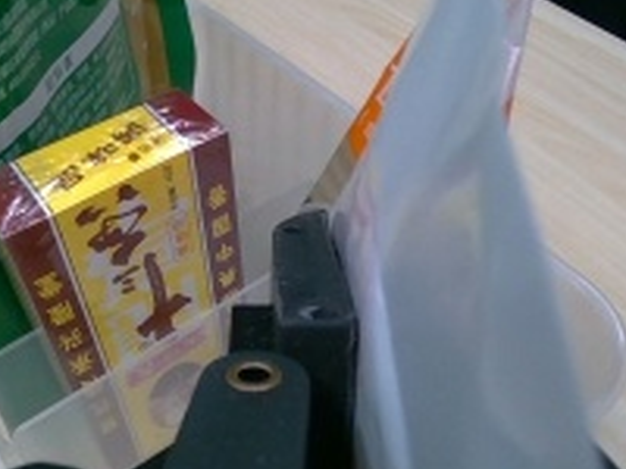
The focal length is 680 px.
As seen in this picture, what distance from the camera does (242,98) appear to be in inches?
10.78

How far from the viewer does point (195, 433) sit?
0.063m

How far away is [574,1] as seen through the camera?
133.0 cm

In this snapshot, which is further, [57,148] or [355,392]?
[57,148]

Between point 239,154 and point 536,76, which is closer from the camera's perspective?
point 239,154

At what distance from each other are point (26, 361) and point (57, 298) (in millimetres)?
39

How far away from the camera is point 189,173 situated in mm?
159

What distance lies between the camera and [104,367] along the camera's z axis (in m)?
0.183

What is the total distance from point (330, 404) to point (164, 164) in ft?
0.283

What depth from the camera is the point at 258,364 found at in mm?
73

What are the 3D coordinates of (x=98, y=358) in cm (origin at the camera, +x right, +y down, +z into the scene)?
(-5.7, 3.3, 17.8)

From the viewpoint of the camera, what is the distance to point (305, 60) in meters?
0.401

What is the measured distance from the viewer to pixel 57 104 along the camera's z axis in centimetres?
17.1

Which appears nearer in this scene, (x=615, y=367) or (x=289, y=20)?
(x=615, y=367)

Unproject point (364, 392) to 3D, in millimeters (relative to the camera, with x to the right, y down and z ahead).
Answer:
(6, 19, 82)

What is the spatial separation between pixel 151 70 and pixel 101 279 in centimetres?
9.7

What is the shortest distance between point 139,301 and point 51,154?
0.149 ft

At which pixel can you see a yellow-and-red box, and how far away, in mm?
(123, 229), 155 mm
